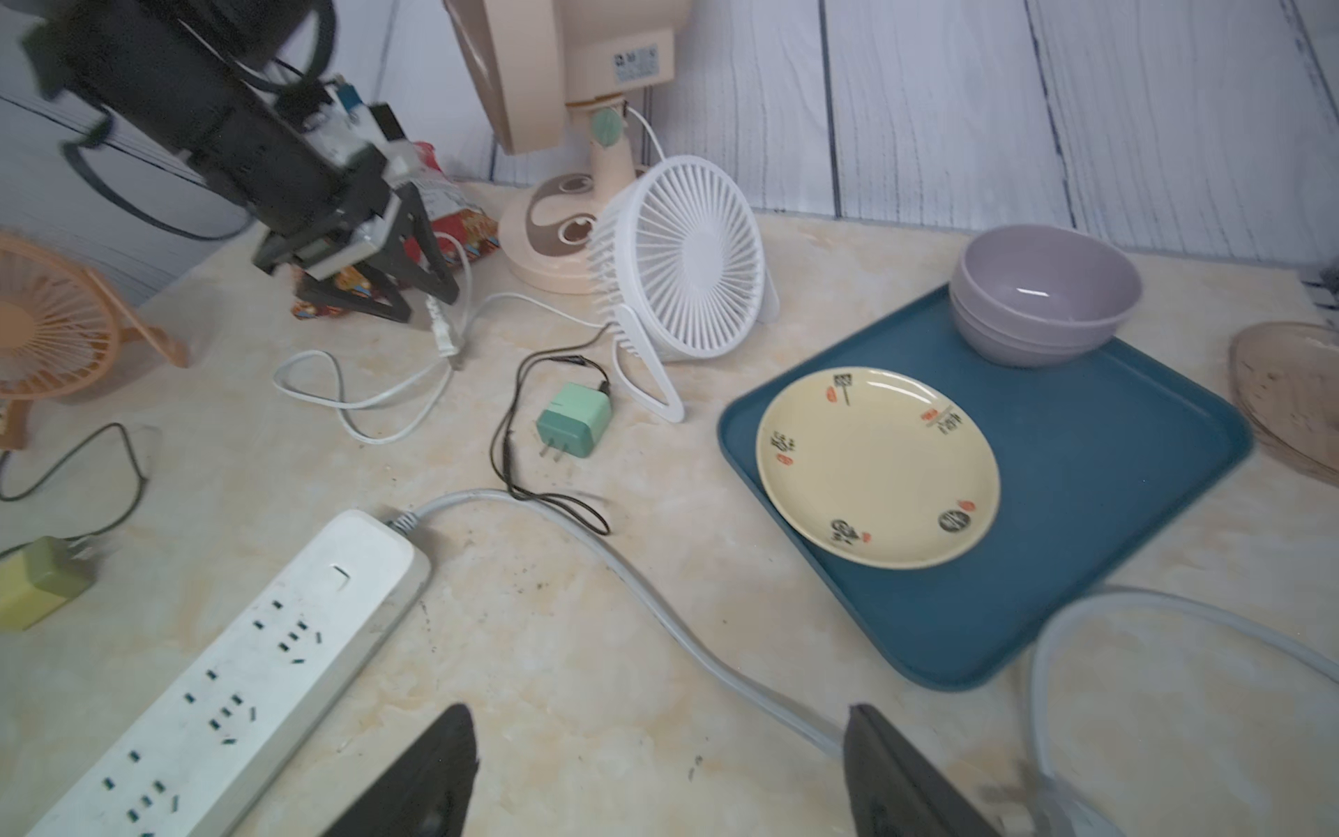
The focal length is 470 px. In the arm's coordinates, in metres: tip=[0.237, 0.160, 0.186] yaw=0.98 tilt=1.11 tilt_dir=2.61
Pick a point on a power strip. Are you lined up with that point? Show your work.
Power strip: at (238, 673)
Where the gripper would land if lowered vertically: (702, 769)
Error right in the image ≈ -0.245 m
Error up in the image ≈ 0.037 m
Image right, in the arm's axes = (cos(yaw), sin(yaw)) = (cos(0.98), sin(0.98)) = (0.557, 0.830)
Image up, in the arm's axes = (-sin(yaw), cos(yaw)) = (-0.830, 0.557)
Move = error right × image right + error up × image up = -0.245 × (0.557, 0.830) + 0.037 × (-0.830, 0.557) = (-0.167, -0.183) m
New position = tip + move = (0.237, 0.160) + (-0.167, -0.183) = (0.070, -0.023) m
Length of the move = √((-0.167)² + (-0.183)²) = 0.248 m
Lined up (within 0.02 m)? 0.248 ≥ 0.02, so no
